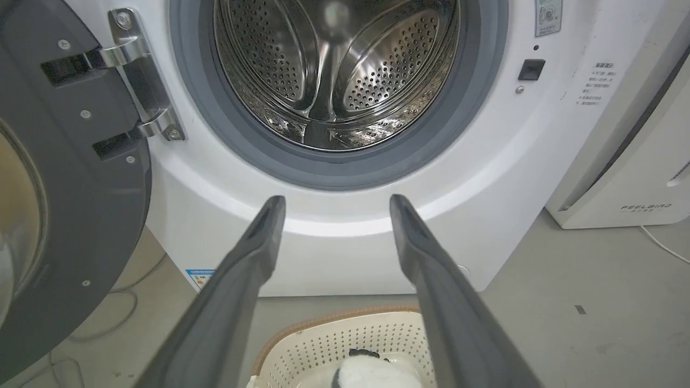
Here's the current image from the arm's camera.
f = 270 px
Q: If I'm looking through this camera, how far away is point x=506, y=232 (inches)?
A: 17.0 in
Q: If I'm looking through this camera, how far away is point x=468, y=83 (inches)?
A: 11.5 in
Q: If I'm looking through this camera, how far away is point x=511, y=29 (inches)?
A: 10.1 in
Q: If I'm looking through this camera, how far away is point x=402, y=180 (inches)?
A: 15.0 in
